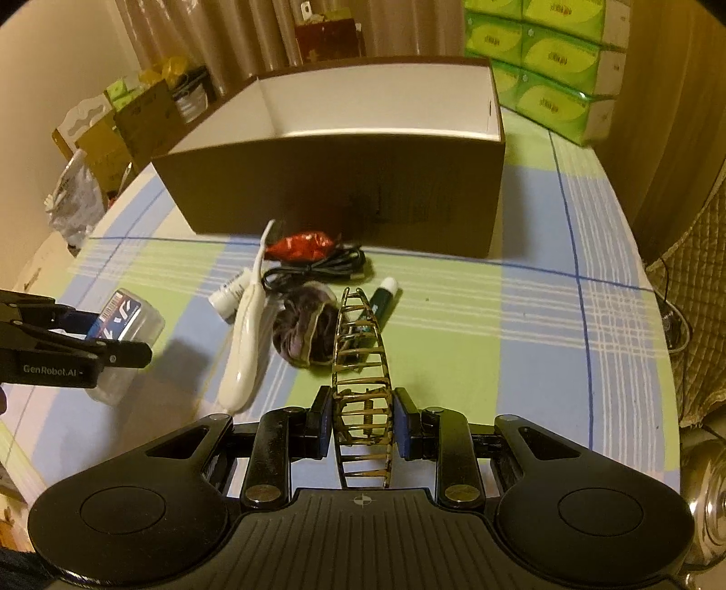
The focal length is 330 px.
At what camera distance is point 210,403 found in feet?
0.76

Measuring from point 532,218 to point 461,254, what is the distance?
3.76 inches

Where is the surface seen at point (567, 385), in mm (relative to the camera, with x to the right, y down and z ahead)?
(146, 50, 203)

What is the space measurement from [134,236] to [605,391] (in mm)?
539

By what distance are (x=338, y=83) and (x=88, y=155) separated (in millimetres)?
1123

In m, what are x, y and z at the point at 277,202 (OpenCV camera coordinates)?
(-0.069, -0.095, 0.271)

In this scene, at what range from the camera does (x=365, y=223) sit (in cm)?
26.9

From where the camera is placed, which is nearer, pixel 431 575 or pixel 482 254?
pixel 431 575

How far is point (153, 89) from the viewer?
0.90 m

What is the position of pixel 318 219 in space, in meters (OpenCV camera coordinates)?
(-0.035, -0.079, 0.278)

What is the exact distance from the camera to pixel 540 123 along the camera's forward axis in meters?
0.39

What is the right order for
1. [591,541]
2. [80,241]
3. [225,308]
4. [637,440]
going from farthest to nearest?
[80,241]
[225,308]
[637,440]
[591,541]

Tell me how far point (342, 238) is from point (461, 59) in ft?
0.88

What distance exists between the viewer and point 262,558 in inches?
1.60

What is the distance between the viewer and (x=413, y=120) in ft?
1.26

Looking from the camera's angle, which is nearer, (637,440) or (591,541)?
(591,541)

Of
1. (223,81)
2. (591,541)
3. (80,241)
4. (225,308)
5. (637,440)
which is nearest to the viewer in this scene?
(591,541)

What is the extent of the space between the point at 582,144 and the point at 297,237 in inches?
15.89

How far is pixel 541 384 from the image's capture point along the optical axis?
207 millimetres

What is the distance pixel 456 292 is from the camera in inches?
10.15

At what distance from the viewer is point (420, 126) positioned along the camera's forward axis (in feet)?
1.28

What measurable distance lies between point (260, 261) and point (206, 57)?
1382mm

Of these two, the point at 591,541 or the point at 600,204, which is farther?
the point at 600,204
